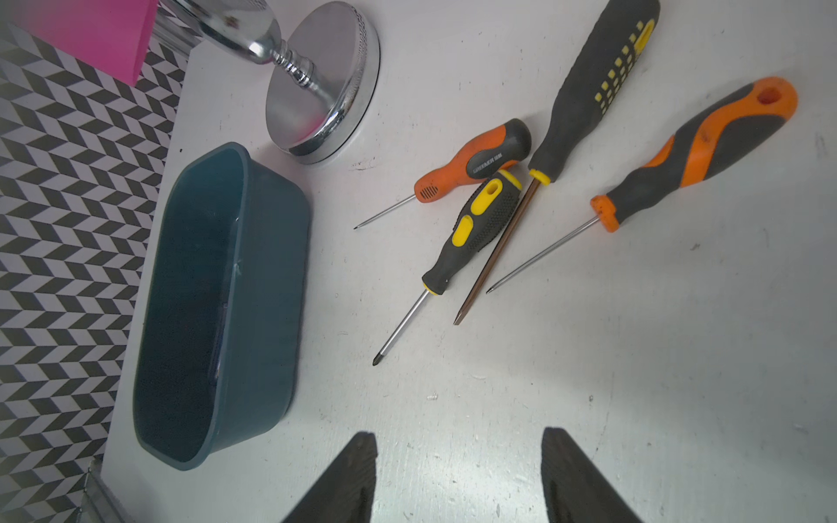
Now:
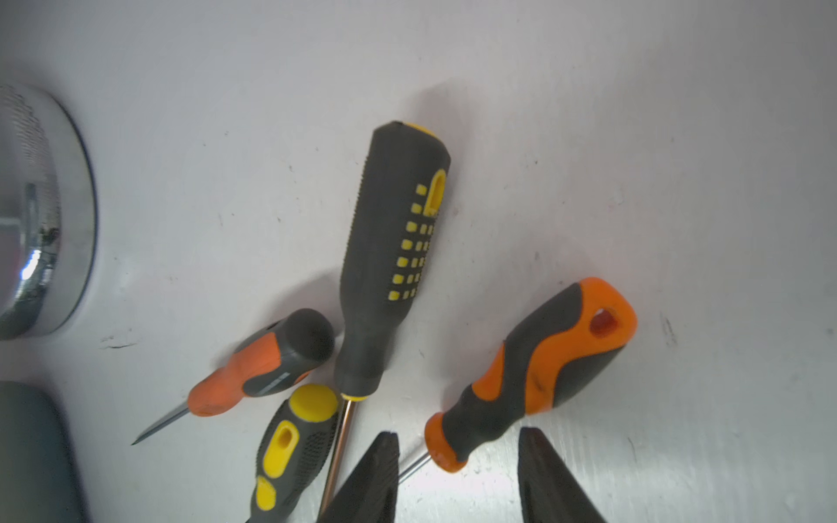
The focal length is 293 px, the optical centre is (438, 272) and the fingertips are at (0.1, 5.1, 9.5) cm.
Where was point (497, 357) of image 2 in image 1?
[667, 141]
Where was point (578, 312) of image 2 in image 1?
[748, 91]
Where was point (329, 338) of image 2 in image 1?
[529, 144]
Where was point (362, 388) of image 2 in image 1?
[552, 169]
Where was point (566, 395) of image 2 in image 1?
[721, 164]
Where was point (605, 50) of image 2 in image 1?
out of view
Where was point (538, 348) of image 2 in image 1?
[709, 116]
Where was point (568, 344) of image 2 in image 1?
[736, 109]
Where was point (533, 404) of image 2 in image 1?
[692, 166]
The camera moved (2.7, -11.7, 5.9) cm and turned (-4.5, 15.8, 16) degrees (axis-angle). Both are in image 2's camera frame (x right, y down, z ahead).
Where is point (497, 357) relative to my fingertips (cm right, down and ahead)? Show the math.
In image 1: (667, 141)
Lens distortion: small
With the camera's turn undone = (667, 141) rotated by (4.5, -15.8, -16) degrees = (524, 90)
Shift in y = 90 - 357 = -267 px
Pixels from centre = 90 - 272 = -182 px
Depth = (focal length * move down - pixels from centre * move ahead) / shift = (293 * (-11.7) - (-182) * 5.9) / (-267) = (-3428.1 - (-1073.8)) / (-267) = -2354.3 / (-267) = 8.8 cm
Right of the camera ≈ 1.8 cm
Down from the camera ≈ 2.4 cm
From the fingertips = (right, down, depth) - fingertips = (1.8, 2.4, 8.8) - (0.1, 5.1, 9.5) = (1.7, -2.7, -0.7) cm
Between the fingers? no
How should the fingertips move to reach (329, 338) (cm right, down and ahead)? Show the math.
In image 1: (529, 144)
Lens distortion: small
With the camera's turn undone = (529, 144) rotated by (4.5, -15.8, -16) degrees = (406, 111)
Shift in y = 111 - 338 = -227 px
Pixels from centre = 111 - 272 = -161 px
Depth = (focal length * move down - pixels from centre * move ahead) / shift = (293 * (-11.7) - (-161) * 5.9) / (-227) = (-3428.1 - (-949.9)) / (-227) = -2478.2 / (-227) = 10.9 cm
Right of the camera ≈ -4.1 cm
Down from the camera ≈ 2.3 cm
From the fingertips = (right, down, depth) - fingertips = (-4.1, 2.3, 10.9) - (0.1, 5.1, 9.5) = (-4.2, -2.8, 1.4) cm
Between the fingers? no
